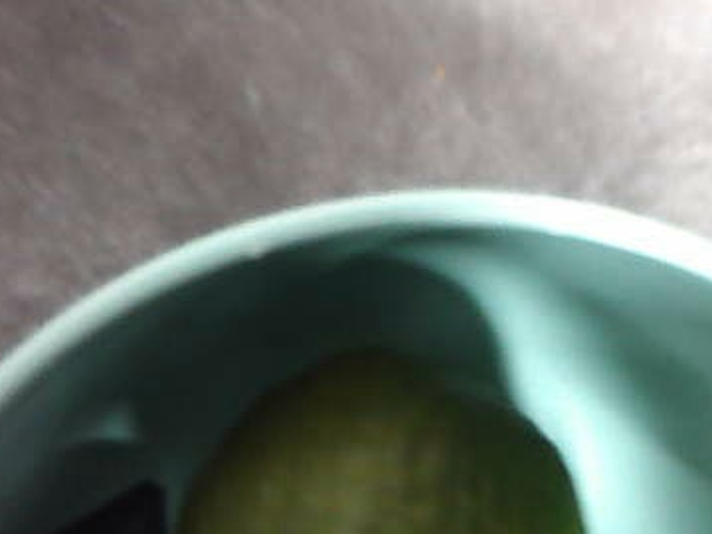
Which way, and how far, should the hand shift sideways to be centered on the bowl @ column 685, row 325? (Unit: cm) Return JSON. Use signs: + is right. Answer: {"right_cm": 3.0}
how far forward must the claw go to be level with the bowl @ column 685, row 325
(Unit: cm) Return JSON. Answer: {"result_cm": 1.0}
